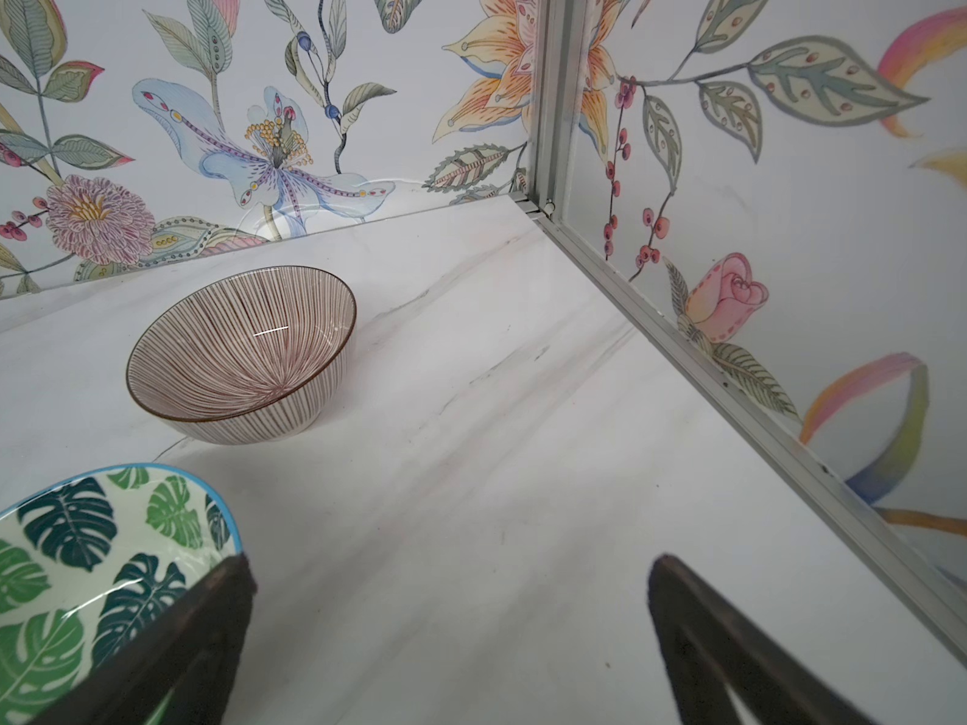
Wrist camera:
Horizontal side of the ribbed bowl located at 238,361 where the fingertips appear: right
As viewed by the camera, the leaf bowl located at 55,582 sits, relative to the gripper fingers, on the left.
Looking at the image, the leaf bowl located at 55,582 is positioned relative to the ribbed bowl located at 238,361 in this vertical direction: down.
the leaf bowl located at 55,582 is the destination; in depth from the camera, the ribbed bowl located at 238,361 goes closer
